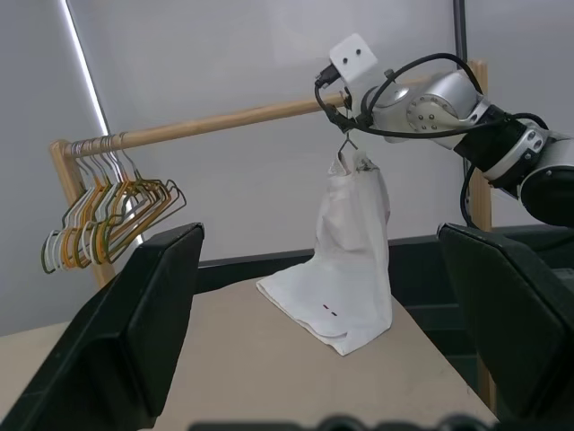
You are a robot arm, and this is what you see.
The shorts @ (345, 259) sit 63.9 centimetres from the camera.
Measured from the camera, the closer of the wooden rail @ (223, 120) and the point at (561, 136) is the point at (561, 136).
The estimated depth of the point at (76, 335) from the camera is 6.0 centimetres.
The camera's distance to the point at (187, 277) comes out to 8.8 centimetres.
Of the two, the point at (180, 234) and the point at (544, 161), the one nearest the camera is the point at (180, 234).
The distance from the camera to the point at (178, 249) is 8.1 centimetres.
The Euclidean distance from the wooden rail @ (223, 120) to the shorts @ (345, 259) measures 34.0 centimetres.
